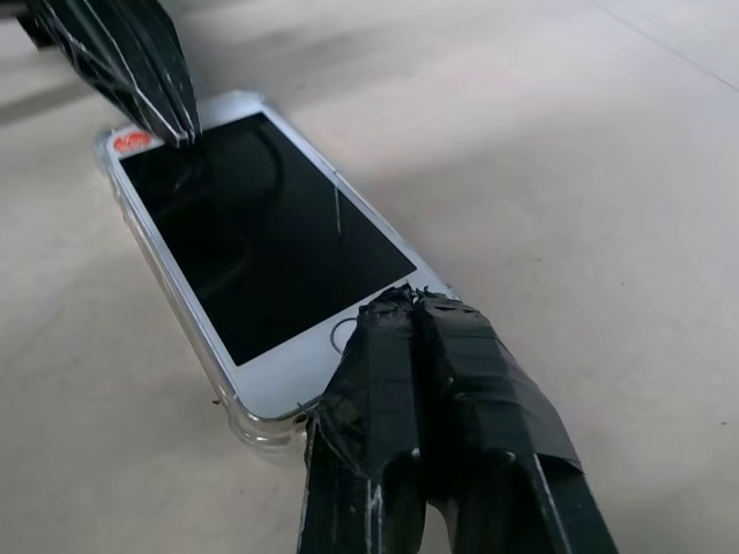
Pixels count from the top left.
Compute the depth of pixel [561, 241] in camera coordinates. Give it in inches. 5.0
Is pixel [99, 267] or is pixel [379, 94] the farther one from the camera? pixel [379, 94]
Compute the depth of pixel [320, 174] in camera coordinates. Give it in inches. 5.3
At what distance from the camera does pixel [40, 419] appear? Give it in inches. 3.8
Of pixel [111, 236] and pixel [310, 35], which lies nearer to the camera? pixel [111, 236]
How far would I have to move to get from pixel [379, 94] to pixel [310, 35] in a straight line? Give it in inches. 1.9
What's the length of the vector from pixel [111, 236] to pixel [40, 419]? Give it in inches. 2.0
